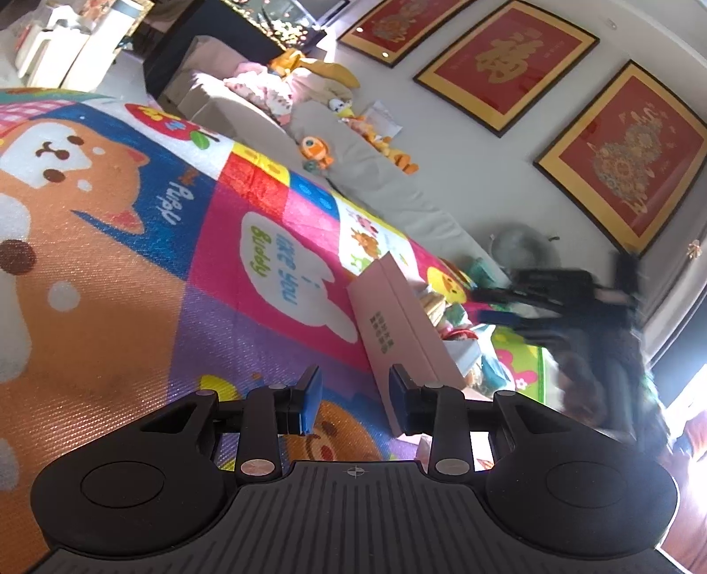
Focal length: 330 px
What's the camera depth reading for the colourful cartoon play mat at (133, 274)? approx. 147mm
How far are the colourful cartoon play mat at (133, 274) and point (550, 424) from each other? approx. 191mm
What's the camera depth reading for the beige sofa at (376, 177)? approx. 1471mm
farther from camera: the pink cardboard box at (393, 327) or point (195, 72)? point (195, 72)
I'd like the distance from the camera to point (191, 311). approx. 167mm
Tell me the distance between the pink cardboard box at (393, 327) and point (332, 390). approx. 88mm
